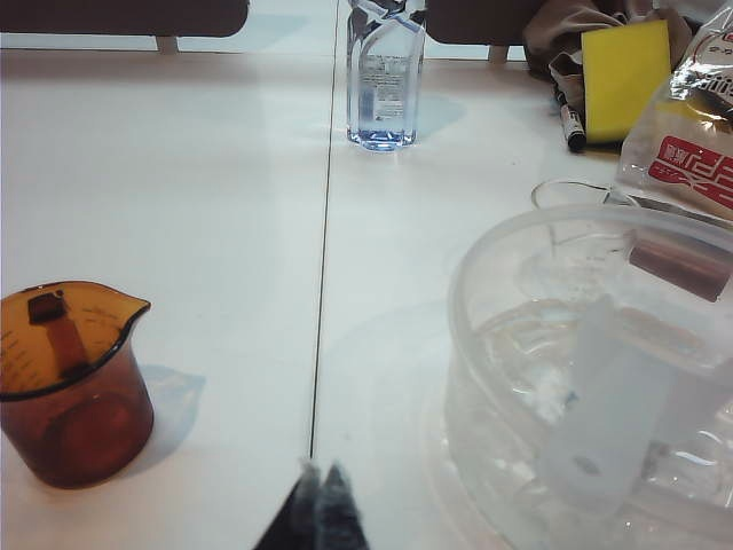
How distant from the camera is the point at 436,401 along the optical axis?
245mm

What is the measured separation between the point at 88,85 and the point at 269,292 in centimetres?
38.8

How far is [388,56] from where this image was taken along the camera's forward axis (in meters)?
0.403

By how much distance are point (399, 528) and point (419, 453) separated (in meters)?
0.034

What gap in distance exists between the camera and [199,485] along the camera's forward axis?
0.209 metres

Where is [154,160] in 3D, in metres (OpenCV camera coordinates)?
(-0.175, -0.090, 0.418)

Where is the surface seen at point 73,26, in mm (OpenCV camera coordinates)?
(-340, -280, 592)

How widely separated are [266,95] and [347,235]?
0.857ft

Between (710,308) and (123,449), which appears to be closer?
(123,449)

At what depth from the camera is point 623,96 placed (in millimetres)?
444

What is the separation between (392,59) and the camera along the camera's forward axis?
404mm

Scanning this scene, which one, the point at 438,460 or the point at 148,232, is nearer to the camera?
the point at 438,460

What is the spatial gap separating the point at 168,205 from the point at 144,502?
0.725 feet

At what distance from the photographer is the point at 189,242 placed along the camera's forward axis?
0.336 metres

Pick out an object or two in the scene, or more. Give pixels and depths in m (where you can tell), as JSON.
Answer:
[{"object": "snack bag", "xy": [699, 125], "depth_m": 0.334}, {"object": "large clear plastic tub", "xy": [594, 377]}, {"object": "yellow sponge", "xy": [625, 75], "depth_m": 0.446}]

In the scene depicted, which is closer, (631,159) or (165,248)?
(165,248)

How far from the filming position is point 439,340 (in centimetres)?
27.6

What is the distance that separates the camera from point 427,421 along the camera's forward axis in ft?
0.775
